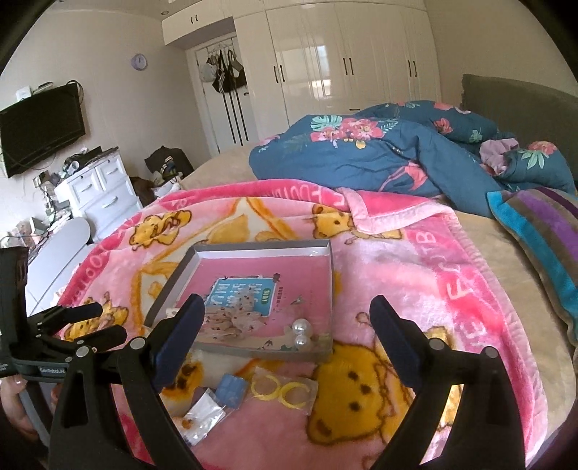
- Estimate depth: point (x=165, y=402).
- About 21.4 centimeters
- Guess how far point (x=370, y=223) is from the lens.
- About 46.4 centimeters
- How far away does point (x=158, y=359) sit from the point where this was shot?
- About 6.3 centimeters
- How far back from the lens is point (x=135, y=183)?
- About 149.4 centimeters
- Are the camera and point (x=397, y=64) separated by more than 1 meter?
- Yep
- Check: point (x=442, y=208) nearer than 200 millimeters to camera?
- Nope
